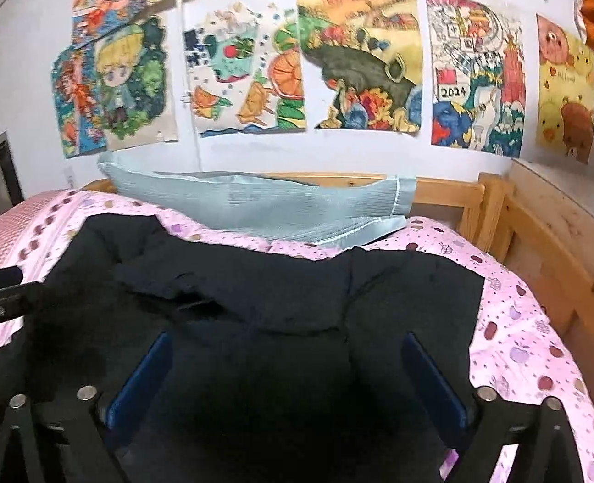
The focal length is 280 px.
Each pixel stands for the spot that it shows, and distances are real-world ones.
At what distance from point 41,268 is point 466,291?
543 millimetres

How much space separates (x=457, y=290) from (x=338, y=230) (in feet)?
0.818

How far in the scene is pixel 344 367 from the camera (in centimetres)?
20.6

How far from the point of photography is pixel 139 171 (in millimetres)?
590

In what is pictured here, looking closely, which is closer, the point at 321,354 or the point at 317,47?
the point at 321,354

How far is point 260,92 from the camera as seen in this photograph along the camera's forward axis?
56.7 cm

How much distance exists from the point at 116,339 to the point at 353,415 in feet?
0.734

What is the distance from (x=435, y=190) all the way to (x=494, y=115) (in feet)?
0.838

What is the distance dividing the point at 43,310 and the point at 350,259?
37.0cm

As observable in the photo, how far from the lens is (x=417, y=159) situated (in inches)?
23.40

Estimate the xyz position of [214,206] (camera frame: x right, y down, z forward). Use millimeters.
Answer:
(-162, -70, 551)

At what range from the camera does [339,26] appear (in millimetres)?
466

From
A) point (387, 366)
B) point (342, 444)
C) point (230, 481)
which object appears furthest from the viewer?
point (387, 366)

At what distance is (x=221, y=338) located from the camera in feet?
0.755

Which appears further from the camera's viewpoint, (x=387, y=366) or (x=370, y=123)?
(x=370, y=123)

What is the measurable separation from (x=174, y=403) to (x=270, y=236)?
33.7 centimetres

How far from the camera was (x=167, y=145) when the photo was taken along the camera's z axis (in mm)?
654

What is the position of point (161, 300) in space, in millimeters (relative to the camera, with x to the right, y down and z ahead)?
(-140, 60, 267)

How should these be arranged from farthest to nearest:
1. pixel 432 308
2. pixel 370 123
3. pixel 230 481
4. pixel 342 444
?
pixel 370 123 > pixel 432 308 > pixel 342 444 > pixel 230 481

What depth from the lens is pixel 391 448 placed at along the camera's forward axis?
0.151 meters

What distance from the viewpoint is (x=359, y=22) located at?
0.456 metres

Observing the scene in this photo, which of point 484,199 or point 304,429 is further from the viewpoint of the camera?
point 484,199

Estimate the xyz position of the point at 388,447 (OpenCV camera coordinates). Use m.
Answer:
(0.065, 0.140, 0.152)
